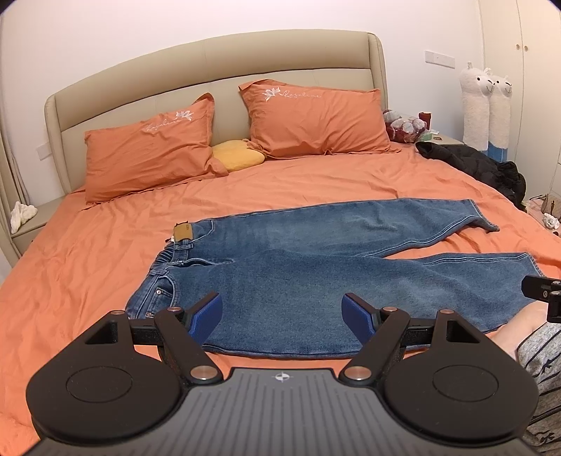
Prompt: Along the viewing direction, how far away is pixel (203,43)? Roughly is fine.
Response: 98cm

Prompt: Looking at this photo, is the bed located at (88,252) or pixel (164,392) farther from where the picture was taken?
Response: the bed located at (88,252)

